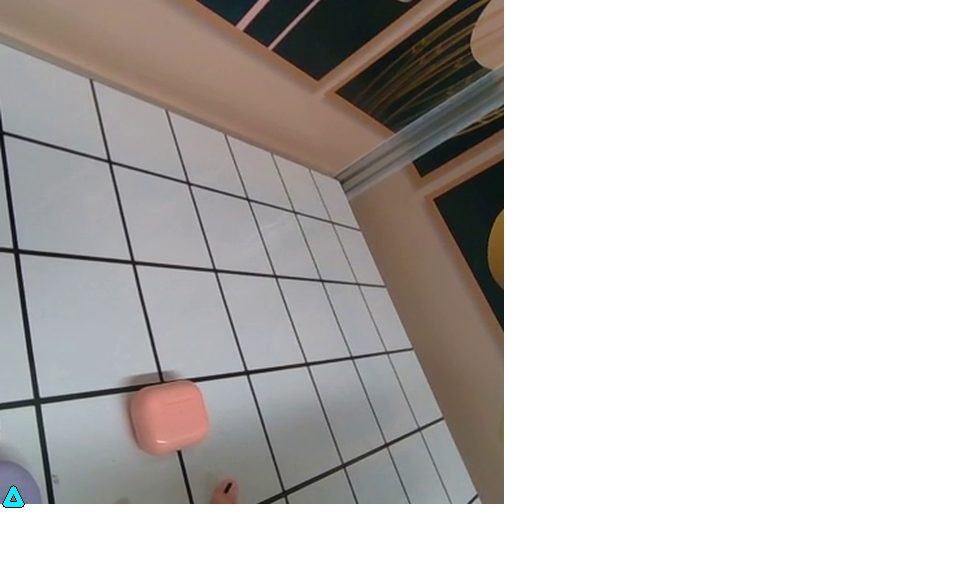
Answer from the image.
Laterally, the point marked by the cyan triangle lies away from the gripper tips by 11.4 centimeters to the left.
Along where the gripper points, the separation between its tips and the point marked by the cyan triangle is 9.4 centimeters.
